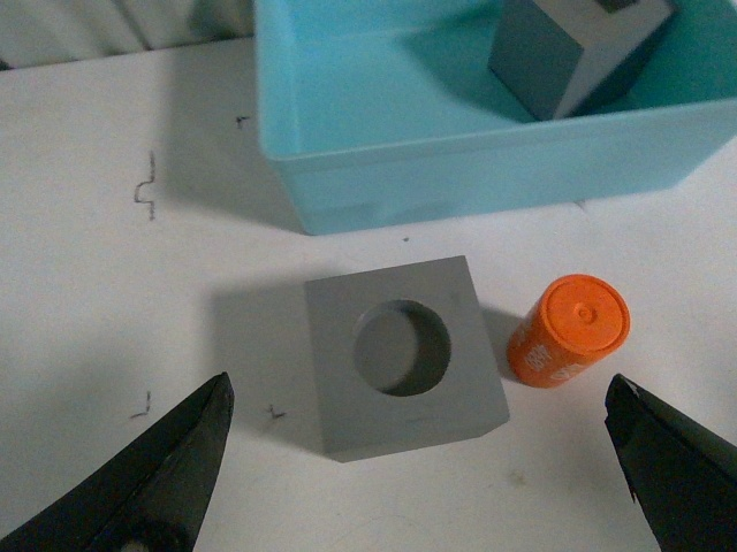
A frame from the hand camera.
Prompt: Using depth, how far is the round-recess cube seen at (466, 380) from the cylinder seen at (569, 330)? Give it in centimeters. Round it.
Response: 6 cm

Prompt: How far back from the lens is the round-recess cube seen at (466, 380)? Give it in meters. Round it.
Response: 0.22 m

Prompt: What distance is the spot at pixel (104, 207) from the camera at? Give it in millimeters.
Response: 374 mm

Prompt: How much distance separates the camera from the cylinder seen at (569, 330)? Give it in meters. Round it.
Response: 0.23 m

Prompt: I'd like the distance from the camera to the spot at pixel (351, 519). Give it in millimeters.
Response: 268 mm

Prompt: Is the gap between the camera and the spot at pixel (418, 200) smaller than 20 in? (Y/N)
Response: Y

